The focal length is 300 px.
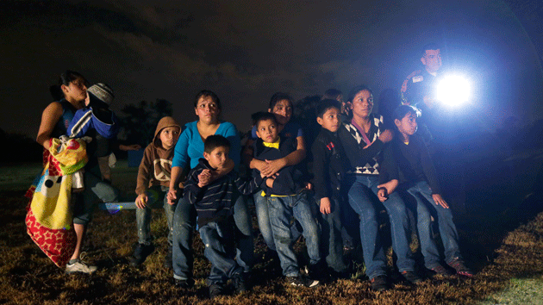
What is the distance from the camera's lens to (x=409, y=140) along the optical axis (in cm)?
402

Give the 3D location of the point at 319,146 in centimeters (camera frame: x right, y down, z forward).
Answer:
(58, -8, 368)

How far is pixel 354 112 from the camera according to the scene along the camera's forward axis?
3.92m

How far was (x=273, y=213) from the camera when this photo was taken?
11.5ft

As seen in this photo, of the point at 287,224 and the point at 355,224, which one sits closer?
the point at 287,224

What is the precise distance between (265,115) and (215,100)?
2.04 feet

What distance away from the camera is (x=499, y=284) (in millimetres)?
3221

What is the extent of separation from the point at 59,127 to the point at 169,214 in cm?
165

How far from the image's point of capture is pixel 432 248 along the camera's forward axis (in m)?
3.57

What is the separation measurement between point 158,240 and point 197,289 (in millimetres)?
1954

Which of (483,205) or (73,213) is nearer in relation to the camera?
(73,213)

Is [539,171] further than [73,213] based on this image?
Yes

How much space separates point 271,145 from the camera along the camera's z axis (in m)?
3.64

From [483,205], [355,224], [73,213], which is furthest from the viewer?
[483,205]

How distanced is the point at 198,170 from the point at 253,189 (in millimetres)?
649

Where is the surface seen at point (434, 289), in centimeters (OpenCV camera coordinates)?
(165, 139, 307)

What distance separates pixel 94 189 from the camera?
12.1ft

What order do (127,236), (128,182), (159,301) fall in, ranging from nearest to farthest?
1. (159,301)
2. (127,236)
3. (128,182)

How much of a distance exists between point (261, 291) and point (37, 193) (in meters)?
2.79

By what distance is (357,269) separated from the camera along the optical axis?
12.2 ft

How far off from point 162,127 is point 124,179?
14.2 m

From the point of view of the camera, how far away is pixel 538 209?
5863 mm

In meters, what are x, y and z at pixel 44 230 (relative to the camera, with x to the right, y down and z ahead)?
(-2.58, 0.89, 3.44)
